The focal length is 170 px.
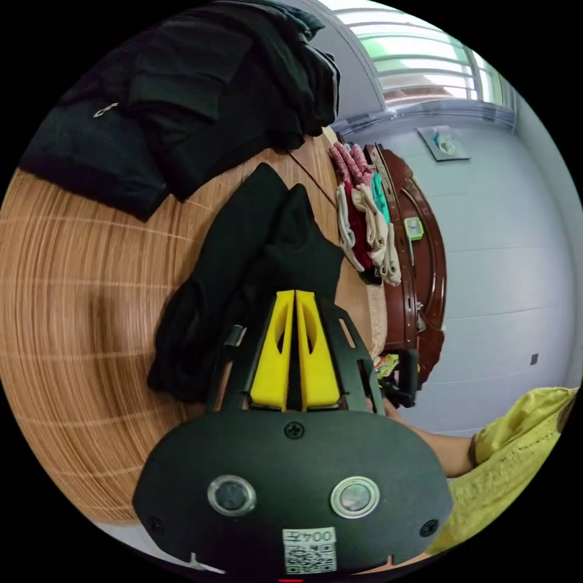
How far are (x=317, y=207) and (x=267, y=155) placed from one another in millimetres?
200

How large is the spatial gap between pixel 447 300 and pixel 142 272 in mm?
1404

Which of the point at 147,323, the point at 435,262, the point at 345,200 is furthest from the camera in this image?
the point at 435,262

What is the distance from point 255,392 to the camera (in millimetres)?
63

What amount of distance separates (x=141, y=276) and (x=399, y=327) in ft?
3.76

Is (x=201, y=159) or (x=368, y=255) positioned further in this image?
(x=368, y=255)

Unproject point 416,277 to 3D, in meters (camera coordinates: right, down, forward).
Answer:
(0.814, -0.135, 0.962)

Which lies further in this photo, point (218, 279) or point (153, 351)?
point (218, 279)

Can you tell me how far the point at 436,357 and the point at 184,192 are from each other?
4.596 feet

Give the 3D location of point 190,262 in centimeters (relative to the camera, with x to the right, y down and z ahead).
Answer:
(-10.4, -3.6, 15.3)

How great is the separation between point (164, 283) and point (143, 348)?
0.06m

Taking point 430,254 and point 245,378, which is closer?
point 245,378

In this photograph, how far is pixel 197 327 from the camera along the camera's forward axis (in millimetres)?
136

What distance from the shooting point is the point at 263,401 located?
6.1 cm

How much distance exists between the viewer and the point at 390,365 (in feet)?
2.81

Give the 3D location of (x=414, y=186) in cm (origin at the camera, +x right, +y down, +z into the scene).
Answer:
(94.2, -86.5, 96.5)

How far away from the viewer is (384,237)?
468 millimetres

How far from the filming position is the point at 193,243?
6.14 inches

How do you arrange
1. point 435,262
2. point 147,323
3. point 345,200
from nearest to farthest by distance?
1. point 147,323
2. point 345,200
3. point 435,262

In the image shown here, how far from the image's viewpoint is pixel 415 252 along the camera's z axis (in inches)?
37.96

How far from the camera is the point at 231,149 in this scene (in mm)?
163

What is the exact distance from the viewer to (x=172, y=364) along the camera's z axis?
4.45 inches

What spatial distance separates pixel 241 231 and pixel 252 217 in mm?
31
